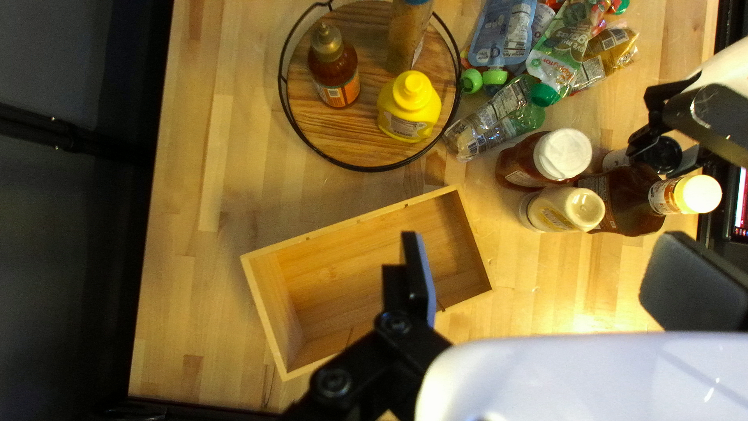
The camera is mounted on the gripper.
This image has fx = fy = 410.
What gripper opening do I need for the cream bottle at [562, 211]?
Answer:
approx. 5.3 cm
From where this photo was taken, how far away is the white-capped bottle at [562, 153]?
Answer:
approx. 42.2 cm
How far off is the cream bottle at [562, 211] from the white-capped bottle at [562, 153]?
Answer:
approx. 6.2 cm
